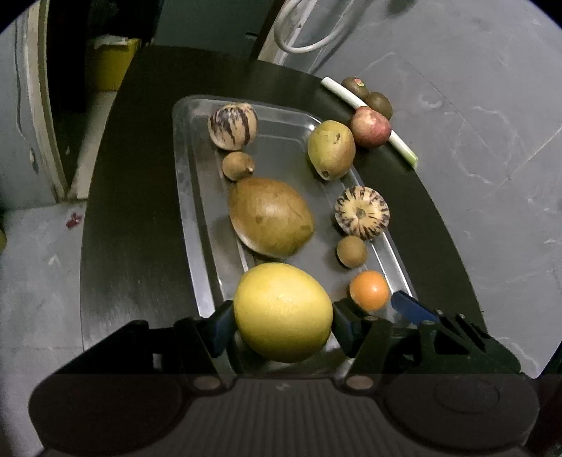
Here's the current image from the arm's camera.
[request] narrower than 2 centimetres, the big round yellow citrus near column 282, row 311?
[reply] Nope.
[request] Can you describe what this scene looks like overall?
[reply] A grey tray holding assorted fruit-like and vegetable-like items sits on a dark table, with a black gripper reaching in from the bottom. A few more round items and a pale stick with a green end lie on the table beyond the tray. The floor around the table is grey.
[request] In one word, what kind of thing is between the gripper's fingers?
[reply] Fruit
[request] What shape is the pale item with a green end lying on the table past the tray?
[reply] It is long, thin and straight, like a stick.
